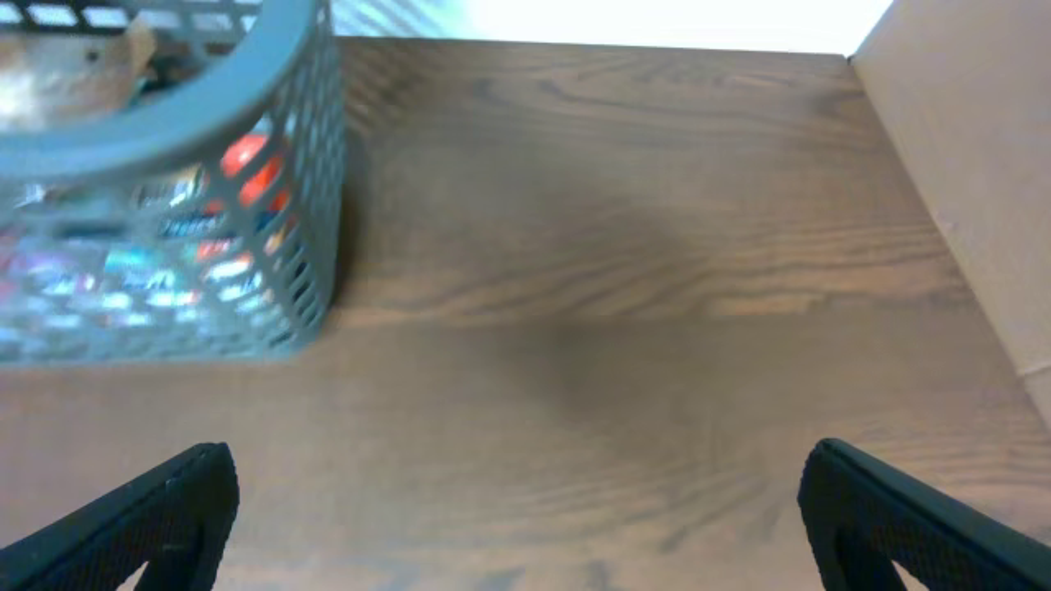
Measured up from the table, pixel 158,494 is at 316 millimetres.
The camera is 399 millimetres above the table.
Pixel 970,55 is 105 millimetres above the table.
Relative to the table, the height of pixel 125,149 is 275 millimetres.
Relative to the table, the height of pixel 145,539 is 316 millimetres.
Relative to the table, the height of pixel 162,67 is 96 millimetres.
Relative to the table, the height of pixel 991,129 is 85 millimetres.
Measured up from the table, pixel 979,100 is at 89 millimetres.
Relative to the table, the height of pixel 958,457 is 0 millimetres.
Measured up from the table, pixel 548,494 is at 0 millimetres.
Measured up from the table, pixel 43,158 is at 276 millimetres.
